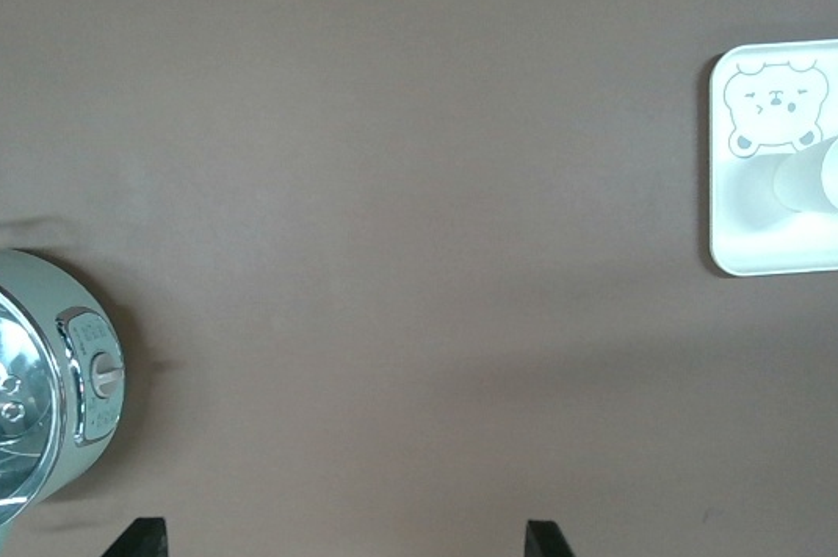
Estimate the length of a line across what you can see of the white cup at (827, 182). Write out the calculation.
Real size: about 6.4 cm
Opposite edges: (827, 140), (827, 212)
Size in the image = 212 - 140 = 72 px
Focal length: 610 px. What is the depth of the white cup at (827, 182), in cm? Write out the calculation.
Depth = focal length * real size / size in the image = 610 * 6.4 / 72 = 54.2 cm
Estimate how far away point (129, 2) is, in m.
0.578
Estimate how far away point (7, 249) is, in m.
0.570
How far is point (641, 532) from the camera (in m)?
0.645
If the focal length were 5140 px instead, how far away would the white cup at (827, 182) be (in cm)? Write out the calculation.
Depth = focal length * real size / size in the image = 5140 * 6.4 / 72 = 456.9 cm
